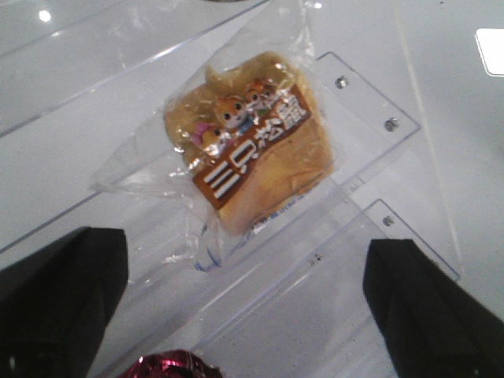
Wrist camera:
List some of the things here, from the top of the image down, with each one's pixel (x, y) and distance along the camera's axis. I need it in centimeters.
1. clear acrylic shelf: [53, 58]; 42.3 cm
2. clear acrylic shelf: [368, 125]; 38.6 cm
3. packaged bread snack: [252, 137]; 17.8 cm
4. clear acrylic shelf: [50, 162]; 36.0 cm
5. clear acrylic shelf: [295, 305]; 30.1 cm

